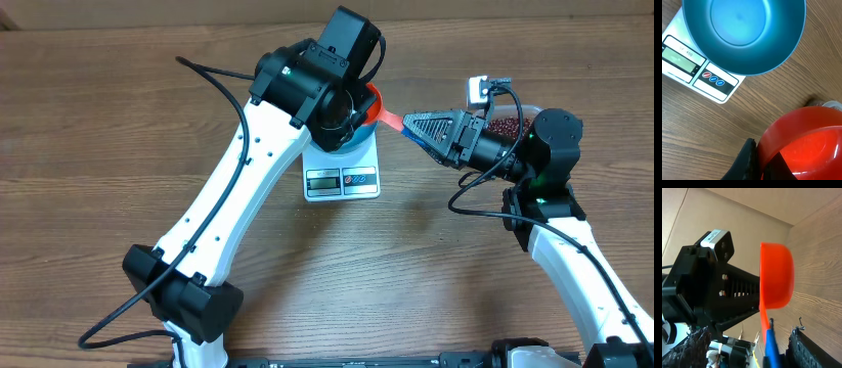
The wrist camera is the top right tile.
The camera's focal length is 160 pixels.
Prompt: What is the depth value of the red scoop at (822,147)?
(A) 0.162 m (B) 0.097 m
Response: (B) 0.097 m

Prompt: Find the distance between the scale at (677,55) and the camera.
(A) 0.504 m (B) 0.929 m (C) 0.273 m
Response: (C) 0.273 m

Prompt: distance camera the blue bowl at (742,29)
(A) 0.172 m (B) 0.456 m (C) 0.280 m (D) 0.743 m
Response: (C) 0.280 m

